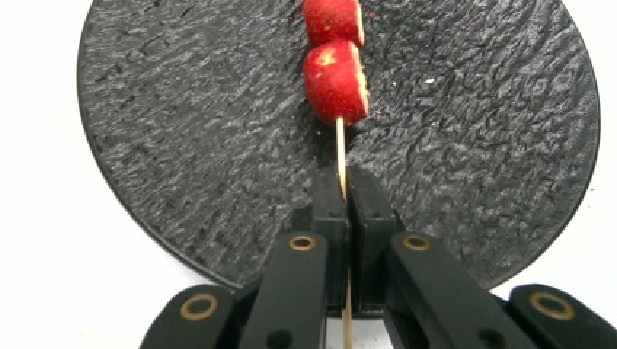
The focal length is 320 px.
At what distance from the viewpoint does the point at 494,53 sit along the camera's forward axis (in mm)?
145

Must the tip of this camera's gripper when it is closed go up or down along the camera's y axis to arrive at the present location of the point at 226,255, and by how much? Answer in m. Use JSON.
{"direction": "down", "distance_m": 0.017}

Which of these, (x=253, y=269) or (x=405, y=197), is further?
(x=405, y=197)

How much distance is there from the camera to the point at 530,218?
0.364 feet

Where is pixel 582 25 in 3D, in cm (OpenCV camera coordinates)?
(15.3, -8.3, 17.5)

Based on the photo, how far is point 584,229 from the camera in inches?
5.24

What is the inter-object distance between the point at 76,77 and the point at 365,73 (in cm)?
11.3

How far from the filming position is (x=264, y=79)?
0.440 ft

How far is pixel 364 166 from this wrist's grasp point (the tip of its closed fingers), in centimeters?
1.9

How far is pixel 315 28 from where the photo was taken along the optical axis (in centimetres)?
10.1

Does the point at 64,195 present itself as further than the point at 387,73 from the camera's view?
No

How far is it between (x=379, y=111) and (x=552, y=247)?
9.1 centimetres

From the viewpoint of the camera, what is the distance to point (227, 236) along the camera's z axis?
0.10 metres

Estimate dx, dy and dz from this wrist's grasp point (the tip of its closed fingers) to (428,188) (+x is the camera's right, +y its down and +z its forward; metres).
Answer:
(0.036, -0.002, 0.007)

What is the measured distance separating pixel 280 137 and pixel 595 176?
0.14 m

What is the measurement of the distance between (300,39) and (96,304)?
132 millimetres

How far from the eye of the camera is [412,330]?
0.216 ft

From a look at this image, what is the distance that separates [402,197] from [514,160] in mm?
48

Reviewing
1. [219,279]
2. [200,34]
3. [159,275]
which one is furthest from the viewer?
[200,34]

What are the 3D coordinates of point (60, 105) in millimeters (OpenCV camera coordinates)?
(-105, -29, 133)

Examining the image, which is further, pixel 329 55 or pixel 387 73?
pixel 387 73

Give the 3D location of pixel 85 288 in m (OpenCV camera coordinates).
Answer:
(-0.079, 0.040, 0.110)

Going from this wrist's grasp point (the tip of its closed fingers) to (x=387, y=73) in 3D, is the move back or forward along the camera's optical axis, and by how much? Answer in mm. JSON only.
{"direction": "forward", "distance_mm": 28}

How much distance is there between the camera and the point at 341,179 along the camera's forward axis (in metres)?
0.10

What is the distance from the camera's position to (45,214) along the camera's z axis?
0.385ft

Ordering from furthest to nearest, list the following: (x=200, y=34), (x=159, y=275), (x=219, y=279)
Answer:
(x=200, y=34) → (x=159, y=275) → (x=219, y=279)

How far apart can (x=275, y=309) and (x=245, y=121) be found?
87mm
